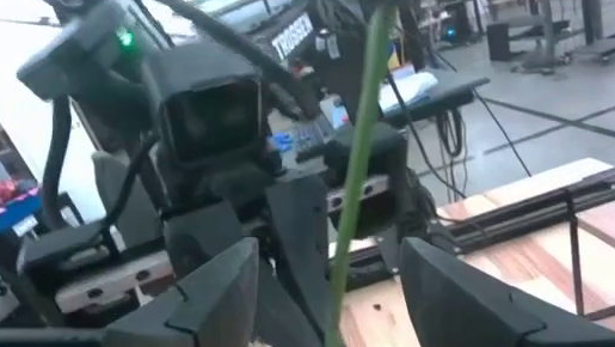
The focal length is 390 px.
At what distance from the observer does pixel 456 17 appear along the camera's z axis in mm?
5016

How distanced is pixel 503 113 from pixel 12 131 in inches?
182.71

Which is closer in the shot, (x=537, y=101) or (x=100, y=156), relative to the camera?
(x=100, y=156)

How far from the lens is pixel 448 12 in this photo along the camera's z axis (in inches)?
197.00

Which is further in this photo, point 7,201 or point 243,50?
point 7,201

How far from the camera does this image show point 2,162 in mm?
3473

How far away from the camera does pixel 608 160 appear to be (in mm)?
2365

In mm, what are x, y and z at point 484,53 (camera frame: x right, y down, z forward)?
(2215, -1505, 4982)

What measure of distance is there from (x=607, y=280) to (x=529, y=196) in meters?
0.248

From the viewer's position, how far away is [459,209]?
0.791 metres

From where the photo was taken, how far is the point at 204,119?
173mm

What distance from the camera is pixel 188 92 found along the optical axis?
0.162m

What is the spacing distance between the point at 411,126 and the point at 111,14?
1.039 meters

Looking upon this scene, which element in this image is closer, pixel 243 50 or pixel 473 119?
pixel 243 50

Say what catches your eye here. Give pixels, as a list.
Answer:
- stem [354,195]

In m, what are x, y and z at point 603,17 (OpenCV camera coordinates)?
(3.089, -1.626, 4.189)

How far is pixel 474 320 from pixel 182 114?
138mm

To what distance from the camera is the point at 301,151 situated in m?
1.312
